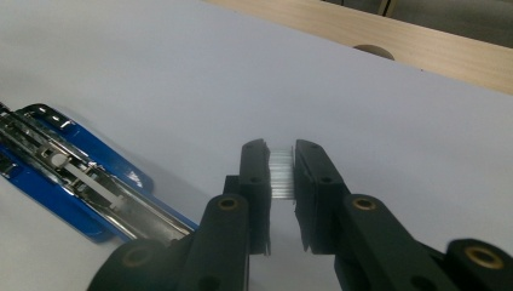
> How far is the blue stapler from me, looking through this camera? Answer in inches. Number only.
6.5
